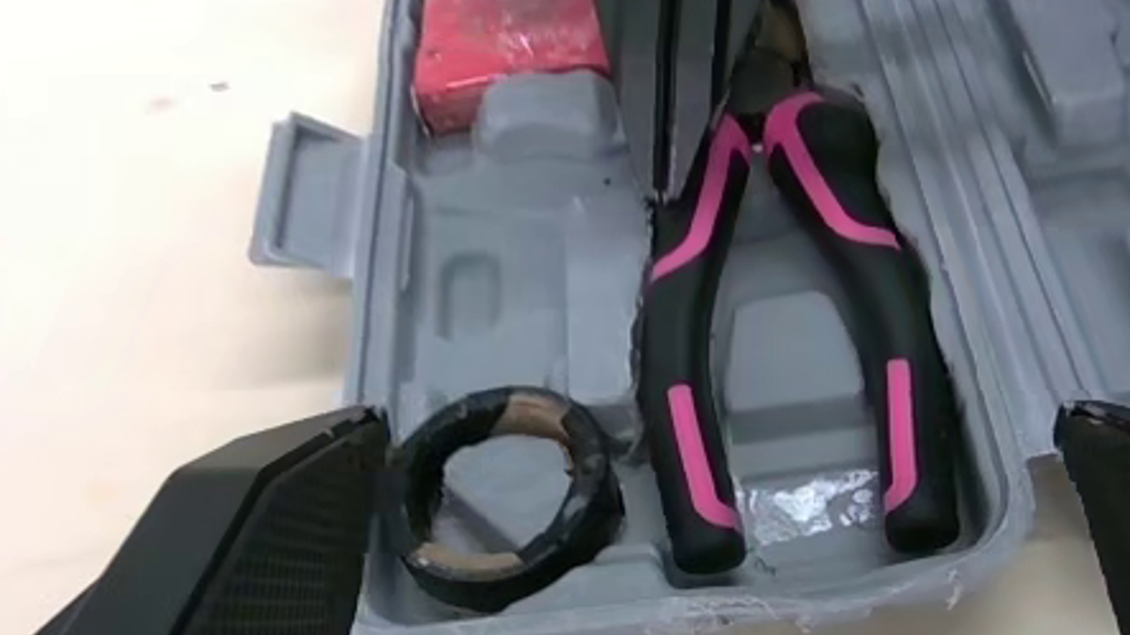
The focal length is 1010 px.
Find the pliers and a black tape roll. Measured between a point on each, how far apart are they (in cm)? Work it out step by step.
Pliers: pixel (817, 138), depth ≈ 20.9 cm
Black tape roll: pixel (473, 580), depth ≈ 16.9 cm
Offset in the image plane ≈ 10.5 cm
Depth offset = 20.9 − 16.9 = 4.0 cm
Total distance = √(offset in the image plane² + depth offset²) = √(10.5² + 4.0²) = 11.2 cm
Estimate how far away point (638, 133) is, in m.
0.20
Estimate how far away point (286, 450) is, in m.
0.08
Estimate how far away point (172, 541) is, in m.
0.07
